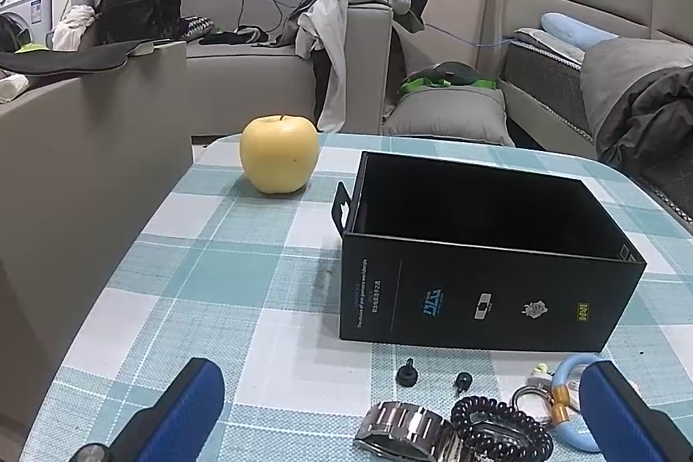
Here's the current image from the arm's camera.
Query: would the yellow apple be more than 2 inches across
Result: Yes.
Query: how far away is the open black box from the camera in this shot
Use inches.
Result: Depth: 8.4 inches.
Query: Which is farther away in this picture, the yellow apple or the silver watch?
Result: The yellow apple is more distant.
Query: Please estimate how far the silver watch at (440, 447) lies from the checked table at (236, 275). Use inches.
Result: It's about 7.3 inches.
